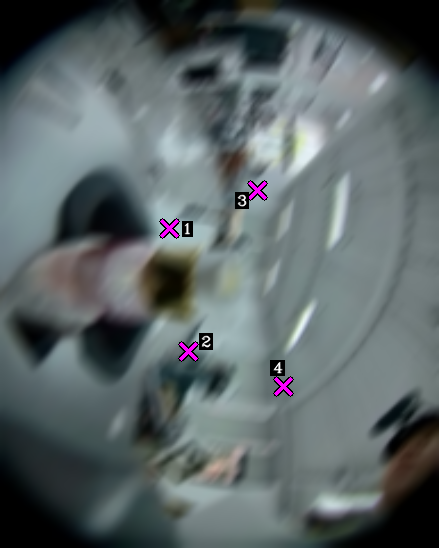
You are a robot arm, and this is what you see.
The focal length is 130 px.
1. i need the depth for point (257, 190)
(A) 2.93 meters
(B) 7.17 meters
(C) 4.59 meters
C
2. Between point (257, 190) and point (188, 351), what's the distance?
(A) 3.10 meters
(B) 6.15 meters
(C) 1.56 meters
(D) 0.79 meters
B
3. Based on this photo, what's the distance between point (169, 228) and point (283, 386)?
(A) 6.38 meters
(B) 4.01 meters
B
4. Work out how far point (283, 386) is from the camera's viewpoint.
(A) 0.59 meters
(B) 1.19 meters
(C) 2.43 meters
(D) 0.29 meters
C
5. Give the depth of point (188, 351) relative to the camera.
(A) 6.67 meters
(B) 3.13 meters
B
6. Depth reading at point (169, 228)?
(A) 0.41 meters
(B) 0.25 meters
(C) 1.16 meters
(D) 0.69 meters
D
